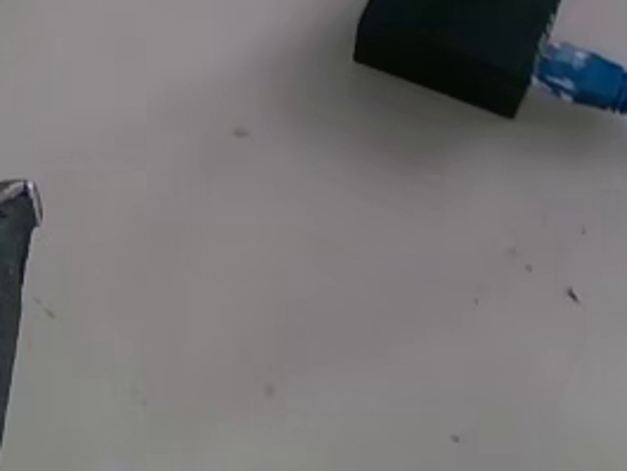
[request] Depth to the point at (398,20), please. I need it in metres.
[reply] 0.213m.
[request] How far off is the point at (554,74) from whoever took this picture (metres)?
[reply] 0.215m.
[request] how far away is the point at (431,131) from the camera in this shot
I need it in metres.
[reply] 0.217m.
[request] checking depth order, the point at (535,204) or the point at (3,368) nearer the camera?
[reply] The point at (3,368).
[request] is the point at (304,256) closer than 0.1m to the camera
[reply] Nope.
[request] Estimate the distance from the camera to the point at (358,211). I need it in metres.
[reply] 0.206m.
